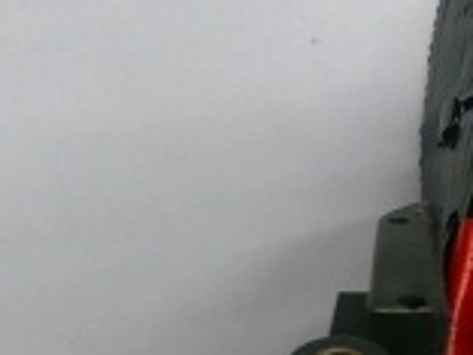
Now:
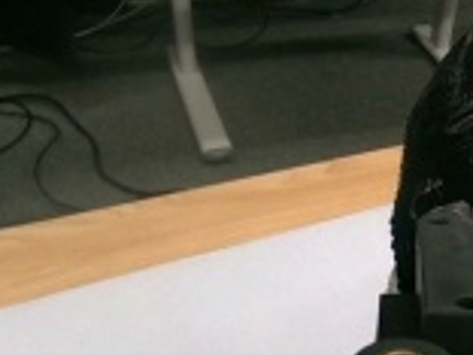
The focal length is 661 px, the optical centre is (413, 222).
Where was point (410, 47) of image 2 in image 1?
out of view
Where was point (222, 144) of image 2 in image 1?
out of view
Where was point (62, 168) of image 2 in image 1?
out of view
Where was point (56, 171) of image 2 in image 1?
out of view
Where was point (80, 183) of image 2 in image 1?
out of view
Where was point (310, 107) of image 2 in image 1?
out of view
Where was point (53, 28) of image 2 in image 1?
out of view
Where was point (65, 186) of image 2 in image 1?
out of view
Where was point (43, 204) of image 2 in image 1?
out of view
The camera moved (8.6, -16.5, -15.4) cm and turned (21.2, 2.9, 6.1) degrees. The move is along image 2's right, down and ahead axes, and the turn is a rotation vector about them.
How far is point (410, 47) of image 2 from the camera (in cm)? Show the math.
Match in image 1: out of view, so can't triangulate
Depth by eye ≈ 203.6 cm
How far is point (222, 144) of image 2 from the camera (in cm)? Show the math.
Match in image 1: out of view, so can't triangulate
Depth by eye ≈ 151.7 cm
